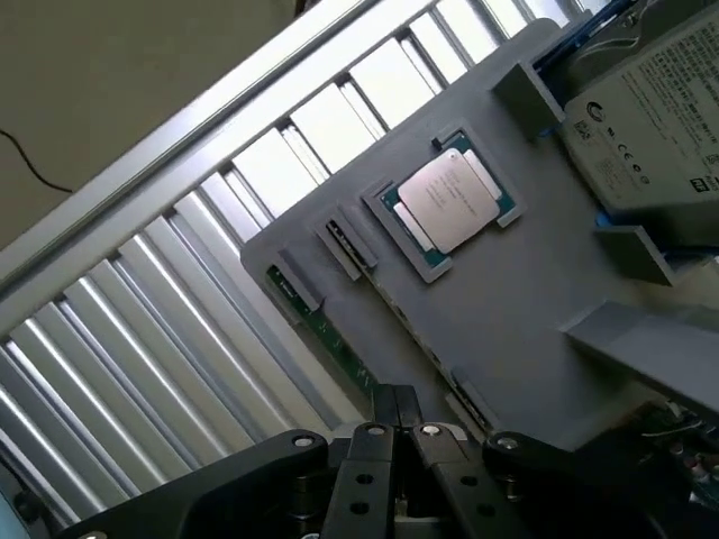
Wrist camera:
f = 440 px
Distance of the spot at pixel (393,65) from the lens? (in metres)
around 0.237 metres
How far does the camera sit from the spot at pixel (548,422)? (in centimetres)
around 24.9 centimetres
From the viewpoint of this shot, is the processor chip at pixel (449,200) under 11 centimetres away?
no
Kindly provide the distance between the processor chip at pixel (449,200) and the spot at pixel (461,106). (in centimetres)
around 5.3 centimetres
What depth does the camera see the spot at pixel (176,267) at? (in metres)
around 0.249 metres
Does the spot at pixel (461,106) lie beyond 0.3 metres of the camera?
no
